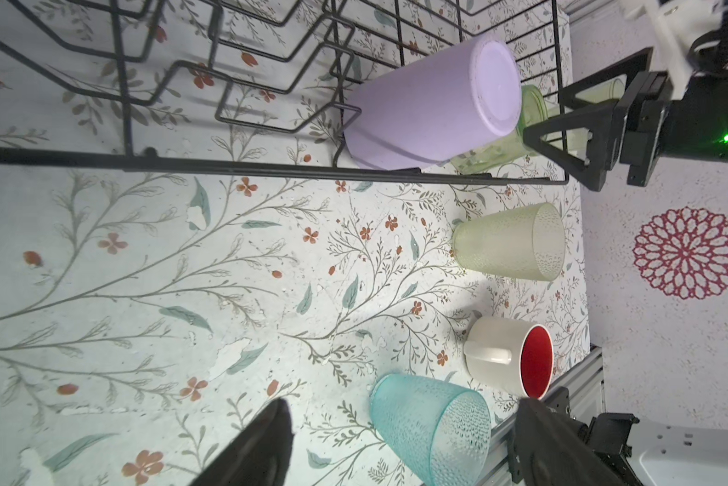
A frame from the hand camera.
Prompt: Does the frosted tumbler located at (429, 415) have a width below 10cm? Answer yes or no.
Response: Yes.

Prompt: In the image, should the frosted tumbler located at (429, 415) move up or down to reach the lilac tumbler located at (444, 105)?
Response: Up.

